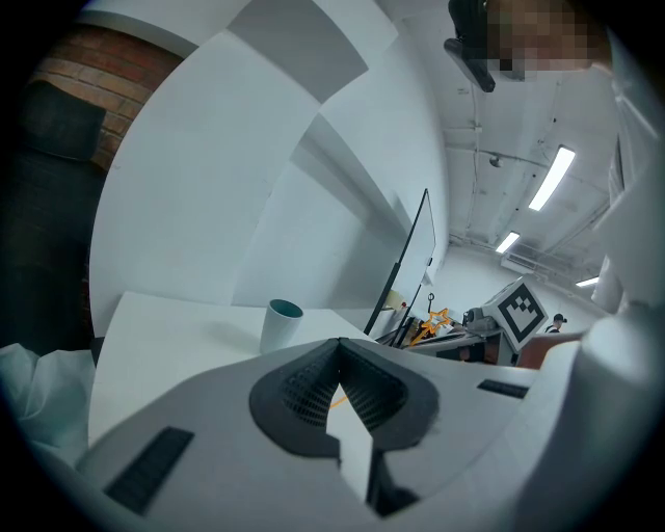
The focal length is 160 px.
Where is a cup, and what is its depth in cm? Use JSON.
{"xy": [282, 323], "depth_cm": 29.1}
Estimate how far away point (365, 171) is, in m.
0.704
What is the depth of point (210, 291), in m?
0.366
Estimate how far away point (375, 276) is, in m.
1.478
